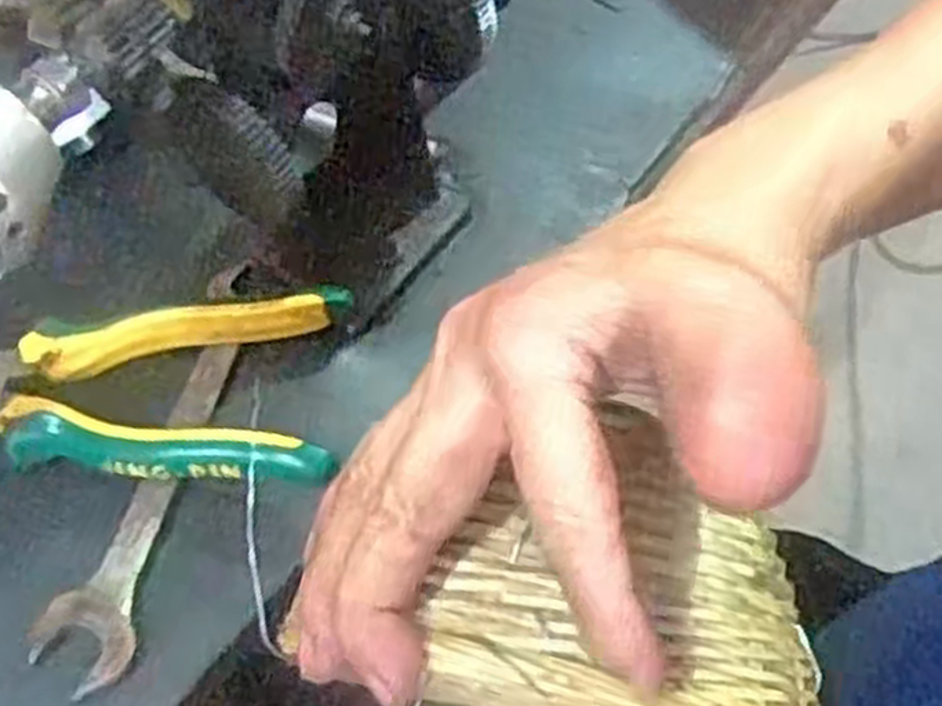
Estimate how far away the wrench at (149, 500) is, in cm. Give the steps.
Edges: (239, 264), (34, 663)
Actual span across the line of sight ~ 16.9 cm
Span in pixels = sqrt((239 - 34)**2 + (663 - 264)**2) = 449 px
Focal length ~ 1090 px
Depth = focal length * actual span / span in pixels = 1090 * 16.9 / 449 = 41.0 cm
